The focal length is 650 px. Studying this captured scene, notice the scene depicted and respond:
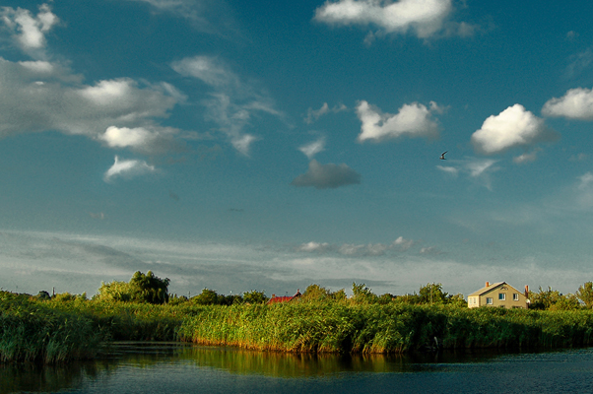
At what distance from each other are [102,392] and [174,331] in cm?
3121

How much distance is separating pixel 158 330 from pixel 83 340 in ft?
72.2

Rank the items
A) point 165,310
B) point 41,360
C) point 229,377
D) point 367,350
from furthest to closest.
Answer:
point 165,310 → point 367,350 → point 41,360 → point 229,377

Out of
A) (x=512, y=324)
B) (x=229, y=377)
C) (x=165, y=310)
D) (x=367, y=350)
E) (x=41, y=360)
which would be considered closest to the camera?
(x=229, y=377)

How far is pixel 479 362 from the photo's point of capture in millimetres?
35319

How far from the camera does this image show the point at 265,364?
33606 millimetres

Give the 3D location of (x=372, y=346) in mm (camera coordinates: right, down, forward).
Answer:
(4609, 8888, 39205)

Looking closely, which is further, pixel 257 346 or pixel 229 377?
pixel 257 346

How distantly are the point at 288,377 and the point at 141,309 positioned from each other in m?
35.4

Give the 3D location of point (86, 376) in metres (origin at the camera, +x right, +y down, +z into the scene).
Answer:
(-8.56, 7.38, 28.46)

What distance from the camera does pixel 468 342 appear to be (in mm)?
44627

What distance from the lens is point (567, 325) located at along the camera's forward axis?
50.0 metres

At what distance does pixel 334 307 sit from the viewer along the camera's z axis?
40311mm

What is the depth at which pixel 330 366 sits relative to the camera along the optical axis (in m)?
32.6

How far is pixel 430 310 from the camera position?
43.6 m

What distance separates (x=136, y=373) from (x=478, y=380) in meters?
14.7

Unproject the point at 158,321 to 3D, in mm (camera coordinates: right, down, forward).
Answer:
(-11337, 10318, 56507)

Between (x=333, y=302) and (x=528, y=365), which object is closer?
(x=528, y=365)

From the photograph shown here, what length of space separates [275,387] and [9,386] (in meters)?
9.50

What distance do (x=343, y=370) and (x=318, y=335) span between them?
827cm

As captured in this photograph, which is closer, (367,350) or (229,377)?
(229,377)

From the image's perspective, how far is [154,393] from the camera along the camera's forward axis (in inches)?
927

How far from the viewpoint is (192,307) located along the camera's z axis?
196 feet
